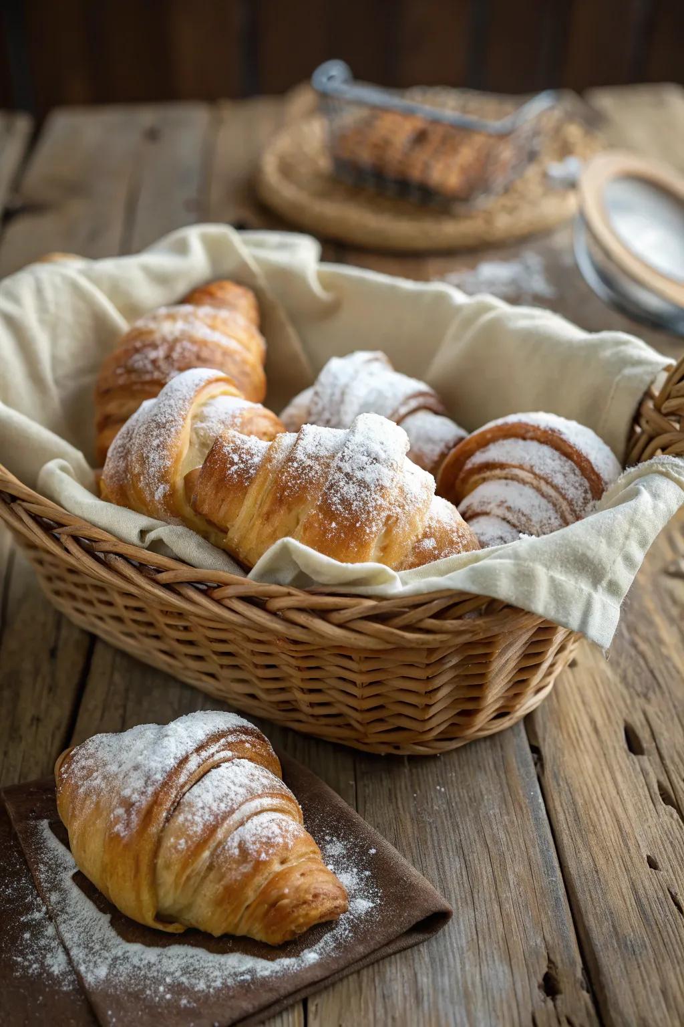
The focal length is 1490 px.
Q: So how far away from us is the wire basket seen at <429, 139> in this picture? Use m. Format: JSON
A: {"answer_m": 1.048}
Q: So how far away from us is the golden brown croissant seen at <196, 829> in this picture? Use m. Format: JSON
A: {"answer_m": 0.640}
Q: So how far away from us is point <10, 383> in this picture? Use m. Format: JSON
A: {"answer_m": 0.790}
